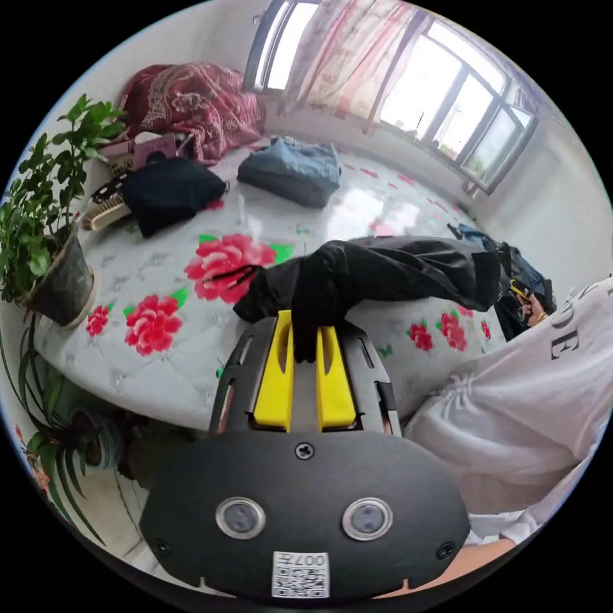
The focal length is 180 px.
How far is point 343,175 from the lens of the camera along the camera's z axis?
85.1 cm

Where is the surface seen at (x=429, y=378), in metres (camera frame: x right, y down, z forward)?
(0.290, 0.162, 0.356)

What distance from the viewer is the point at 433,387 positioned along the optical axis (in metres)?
0.347

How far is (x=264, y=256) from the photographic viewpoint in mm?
411

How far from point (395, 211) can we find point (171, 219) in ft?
3.081

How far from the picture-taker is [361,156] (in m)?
1.291

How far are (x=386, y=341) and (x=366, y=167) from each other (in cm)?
141.2

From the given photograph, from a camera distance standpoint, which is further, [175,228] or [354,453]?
[175,228]

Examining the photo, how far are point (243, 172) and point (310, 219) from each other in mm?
338

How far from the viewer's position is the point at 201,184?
40.1cm

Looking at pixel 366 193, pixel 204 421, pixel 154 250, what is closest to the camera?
pixel 204 421

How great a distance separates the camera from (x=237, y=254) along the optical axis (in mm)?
395

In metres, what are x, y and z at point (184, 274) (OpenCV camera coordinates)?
(-0.277, -0.083, 0.340)

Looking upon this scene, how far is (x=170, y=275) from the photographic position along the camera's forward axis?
32.9 centimetres

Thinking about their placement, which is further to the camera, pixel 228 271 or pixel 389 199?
pixel 389 199

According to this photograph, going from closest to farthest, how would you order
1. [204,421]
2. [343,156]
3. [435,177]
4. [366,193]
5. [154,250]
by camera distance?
[204,421]
[154,250]
[366,193]
[343,156]
[435,177]

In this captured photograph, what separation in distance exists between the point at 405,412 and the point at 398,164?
88.04 inches

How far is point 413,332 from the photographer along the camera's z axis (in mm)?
412

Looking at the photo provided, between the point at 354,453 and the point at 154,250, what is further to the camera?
the point at 154,250

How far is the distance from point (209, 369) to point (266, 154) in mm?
647

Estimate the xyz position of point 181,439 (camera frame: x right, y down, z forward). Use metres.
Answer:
(-0.647, 0.653, 0.633)

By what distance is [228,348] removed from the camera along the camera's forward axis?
29.3 centimetres

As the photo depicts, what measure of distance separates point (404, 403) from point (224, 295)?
434mm
